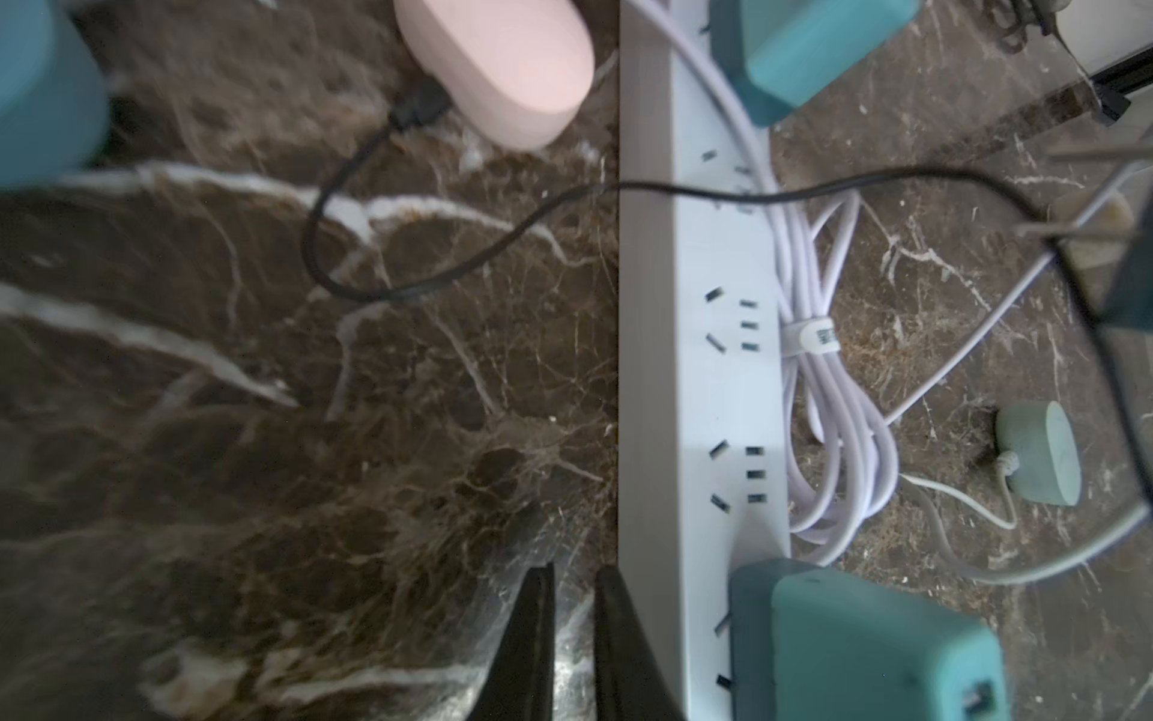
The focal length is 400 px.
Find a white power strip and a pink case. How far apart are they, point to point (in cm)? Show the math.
White power strip: at (702, 424), depth ≈ 11.1 cm
Pink case: at (506, 53), depth ≈ 10.6 cm
Difference across the image ≈ 10.6 cm
Depth difference = 11.1 − 10.6 = 0.5 cm
Total distance = √(difference across the image² + depth difference²) = √(10.6² + 0.5²) = 10.6 cm
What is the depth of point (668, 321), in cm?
11.4
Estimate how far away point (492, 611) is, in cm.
11.0
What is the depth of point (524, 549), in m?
0.116
